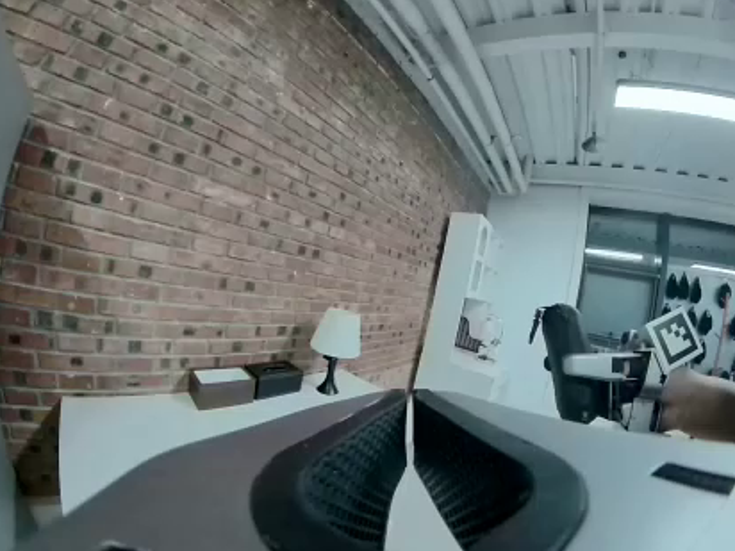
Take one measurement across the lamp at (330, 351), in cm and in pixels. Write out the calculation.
True size ≈ 18.3 cm
Endpoints: (314, 351), (359, 351)
Size in pixels = 359 - 314 = 45 px
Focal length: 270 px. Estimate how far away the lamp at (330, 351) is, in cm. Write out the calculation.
Distance from the camera = focal length · true size / size in pixels = 270 · 18.3 / 45 = 109.8 cm
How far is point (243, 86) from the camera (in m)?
0.785
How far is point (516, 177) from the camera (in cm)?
258.3
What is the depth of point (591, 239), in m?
2.868
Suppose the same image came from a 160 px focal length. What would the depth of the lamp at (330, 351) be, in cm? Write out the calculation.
Distance from the camera = focal length · true size / size in pixels = 160 · 18.3 / 45 = 65.1 cm
